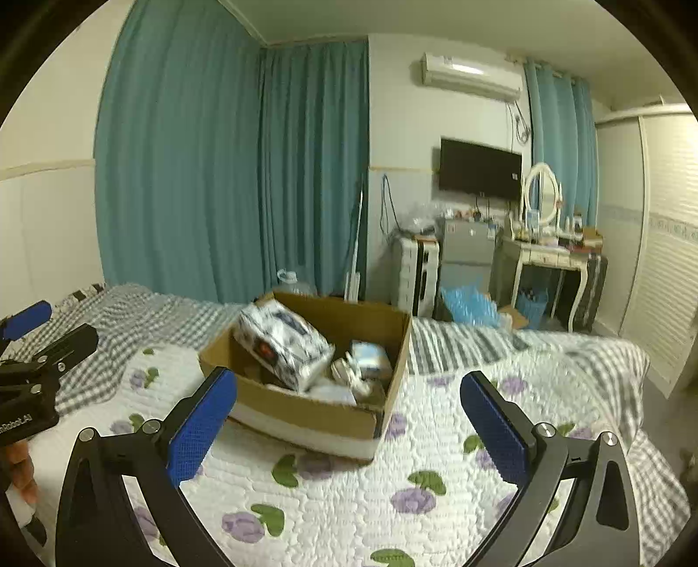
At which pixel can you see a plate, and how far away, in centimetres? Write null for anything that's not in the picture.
null
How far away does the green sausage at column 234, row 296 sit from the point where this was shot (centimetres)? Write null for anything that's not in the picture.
null
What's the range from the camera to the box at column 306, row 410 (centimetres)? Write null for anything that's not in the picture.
~22.9 cm
